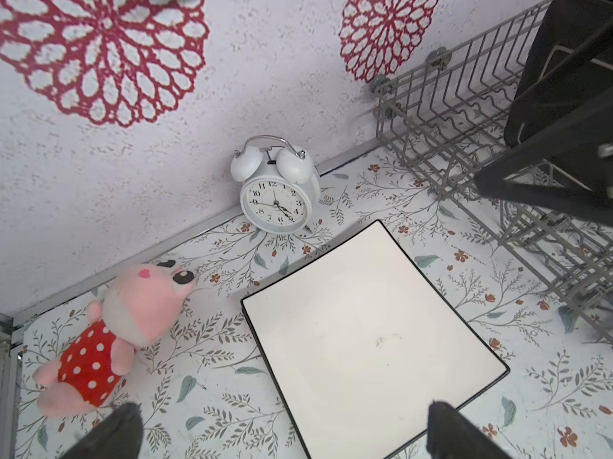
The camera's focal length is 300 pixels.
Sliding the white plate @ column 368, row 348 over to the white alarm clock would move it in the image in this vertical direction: up.
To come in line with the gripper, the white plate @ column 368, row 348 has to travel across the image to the left.
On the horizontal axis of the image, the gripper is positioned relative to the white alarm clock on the right.
